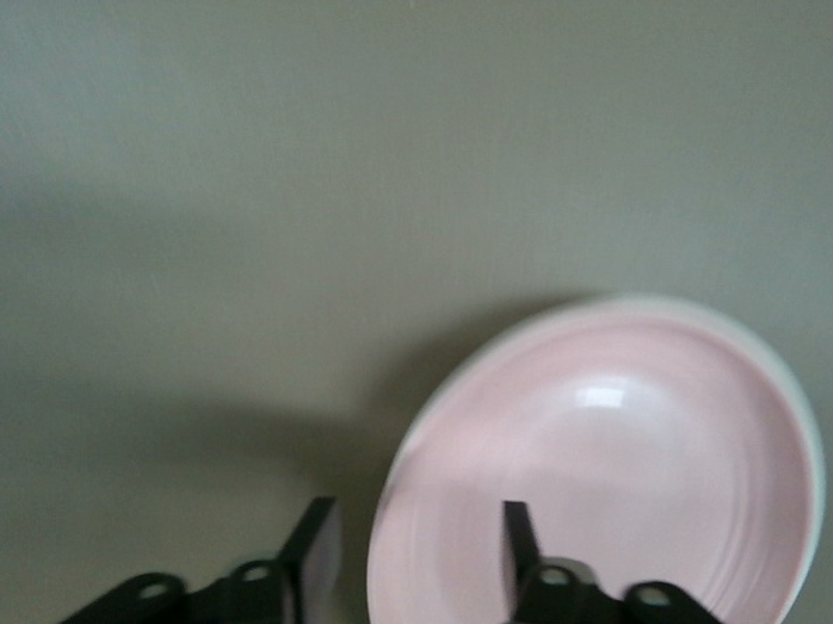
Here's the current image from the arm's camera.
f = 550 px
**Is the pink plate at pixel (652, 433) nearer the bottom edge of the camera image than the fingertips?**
No

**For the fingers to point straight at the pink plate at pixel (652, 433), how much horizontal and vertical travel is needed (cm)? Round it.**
Right 9 cm, up 2 cm

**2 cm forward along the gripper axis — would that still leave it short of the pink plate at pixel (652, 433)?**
Yes

